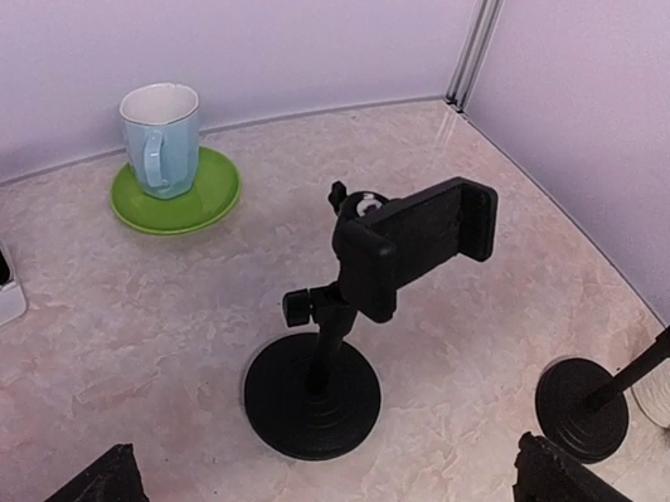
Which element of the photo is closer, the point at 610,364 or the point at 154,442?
the point at 154,442

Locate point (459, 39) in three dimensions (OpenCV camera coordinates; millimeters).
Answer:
(219, -369, 700)

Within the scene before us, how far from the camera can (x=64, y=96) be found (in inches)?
17.77

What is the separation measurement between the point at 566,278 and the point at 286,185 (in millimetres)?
362

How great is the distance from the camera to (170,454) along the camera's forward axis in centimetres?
30.2

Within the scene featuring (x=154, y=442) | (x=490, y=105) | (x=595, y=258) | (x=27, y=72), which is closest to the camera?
(x=154, y=442)

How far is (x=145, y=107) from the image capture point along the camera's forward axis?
43.1 centimetres

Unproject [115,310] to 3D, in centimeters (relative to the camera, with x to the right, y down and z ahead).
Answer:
(-20.3, 5.5, 37.6)

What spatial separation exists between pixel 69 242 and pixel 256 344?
23.5cm

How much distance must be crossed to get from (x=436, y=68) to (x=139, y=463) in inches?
28.77

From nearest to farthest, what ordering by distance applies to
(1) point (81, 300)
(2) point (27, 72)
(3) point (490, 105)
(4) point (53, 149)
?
(1) point (81, 300) → (2) point (27, 72) → (4) point (53, 149) → (3) point (490, 105)

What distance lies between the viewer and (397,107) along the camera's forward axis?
2.276ft

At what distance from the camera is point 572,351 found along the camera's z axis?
0.43 m

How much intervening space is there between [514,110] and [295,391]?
2.007ft

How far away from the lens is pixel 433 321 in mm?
428

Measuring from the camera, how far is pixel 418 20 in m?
0.63

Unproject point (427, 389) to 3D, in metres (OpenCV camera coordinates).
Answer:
(0.082, 0.123, 0.377)

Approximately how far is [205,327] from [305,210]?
0.607 feet

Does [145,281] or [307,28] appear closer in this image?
[145,281]

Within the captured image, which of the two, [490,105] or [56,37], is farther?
[490,105]

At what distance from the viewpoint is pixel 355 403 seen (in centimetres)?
34.5

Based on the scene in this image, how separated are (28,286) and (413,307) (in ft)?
1.28

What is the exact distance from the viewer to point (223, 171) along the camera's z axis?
50.4 centimetres
